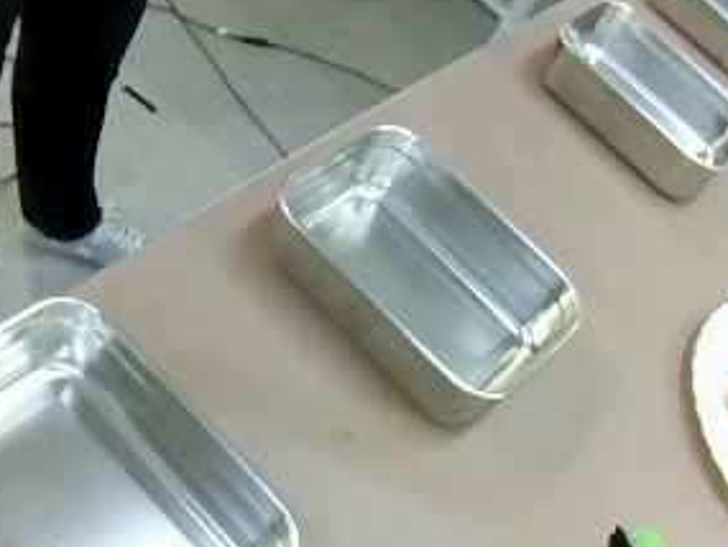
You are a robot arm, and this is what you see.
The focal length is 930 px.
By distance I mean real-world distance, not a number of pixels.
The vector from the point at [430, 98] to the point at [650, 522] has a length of three hundred sixty-two millimetres.
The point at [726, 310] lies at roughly six hundred ninety-eight millimetres from the camera.
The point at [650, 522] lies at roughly five hundred seventy-two millimetres from the camera.
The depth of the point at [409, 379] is five hundred thirty-six millimetres.
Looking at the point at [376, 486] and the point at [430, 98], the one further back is the point at [430, 98].
